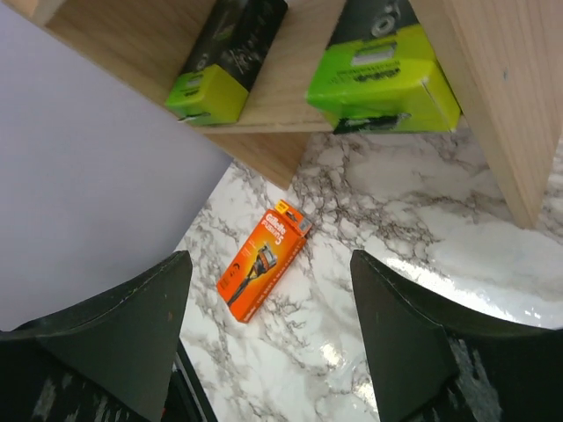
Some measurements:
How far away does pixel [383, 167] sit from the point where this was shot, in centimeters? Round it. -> 53 cm
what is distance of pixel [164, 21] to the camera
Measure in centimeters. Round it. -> 44 cm
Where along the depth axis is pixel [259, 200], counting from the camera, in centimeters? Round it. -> 69 cm
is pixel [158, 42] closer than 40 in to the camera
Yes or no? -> Yes
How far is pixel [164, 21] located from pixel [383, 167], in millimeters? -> 364 mm
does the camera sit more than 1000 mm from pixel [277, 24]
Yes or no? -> No
